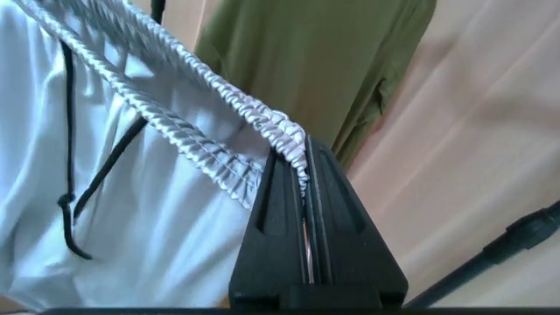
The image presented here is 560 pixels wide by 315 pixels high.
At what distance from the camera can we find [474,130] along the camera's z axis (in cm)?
56.8

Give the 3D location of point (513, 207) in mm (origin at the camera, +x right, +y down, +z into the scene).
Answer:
(493, 100, 591)

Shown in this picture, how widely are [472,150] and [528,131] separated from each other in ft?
0.307

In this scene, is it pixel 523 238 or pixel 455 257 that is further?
pixel 455 257

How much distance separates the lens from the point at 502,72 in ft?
1.664

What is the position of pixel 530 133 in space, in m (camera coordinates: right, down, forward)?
(0.469, -0.050, 0.522)

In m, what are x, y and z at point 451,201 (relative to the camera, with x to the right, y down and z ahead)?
(0.400, 0.097, 0.655)

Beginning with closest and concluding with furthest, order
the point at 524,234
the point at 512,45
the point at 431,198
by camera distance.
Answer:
the point at 524,234 → the point at 512,45 → the point at 431,198

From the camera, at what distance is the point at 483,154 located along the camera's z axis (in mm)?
576

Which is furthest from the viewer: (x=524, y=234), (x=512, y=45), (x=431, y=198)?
(x=431, y=198)

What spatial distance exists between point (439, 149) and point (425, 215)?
18.2 cm

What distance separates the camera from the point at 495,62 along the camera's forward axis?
50.8 cm

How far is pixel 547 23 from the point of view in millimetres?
452

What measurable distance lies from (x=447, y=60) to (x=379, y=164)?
27.5 cm

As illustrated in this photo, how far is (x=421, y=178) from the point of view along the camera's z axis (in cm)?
66.7

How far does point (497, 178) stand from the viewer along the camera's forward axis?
0.583 m

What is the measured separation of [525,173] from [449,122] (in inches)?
6.73

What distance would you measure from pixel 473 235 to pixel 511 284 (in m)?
0.142

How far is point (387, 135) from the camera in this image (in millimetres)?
675

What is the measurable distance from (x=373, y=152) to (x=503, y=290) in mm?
446

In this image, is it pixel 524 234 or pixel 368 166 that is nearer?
pixel 524 234

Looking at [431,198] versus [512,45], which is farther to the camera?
[431,198]

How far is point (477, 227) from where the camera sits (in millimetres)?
647
